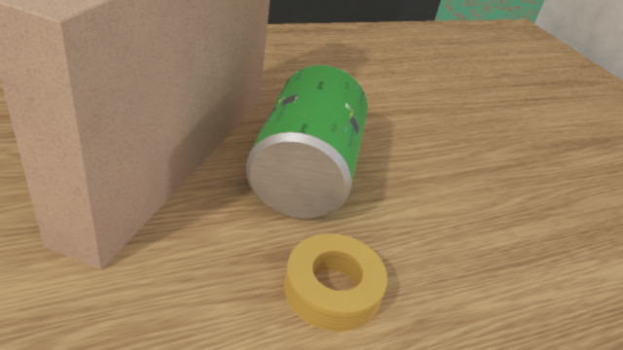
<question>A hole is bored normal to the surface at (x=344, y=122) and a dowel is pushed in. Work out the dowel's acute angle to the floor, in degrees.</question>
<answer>54</answer>
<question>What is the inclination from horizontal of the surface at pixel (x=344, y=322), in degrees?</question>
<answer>90</answer>
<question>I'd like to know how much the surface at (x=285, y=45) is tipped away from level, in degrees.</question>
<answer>0</answer>
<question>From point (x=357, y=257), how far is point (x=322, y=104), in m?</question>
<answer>0.11</answer>
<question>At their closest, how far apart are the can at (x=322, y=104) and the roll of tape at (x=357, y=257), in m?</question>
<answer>0.02</answer>
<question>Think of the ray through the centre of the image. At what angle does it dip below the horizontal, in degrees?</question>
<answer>39</answer>
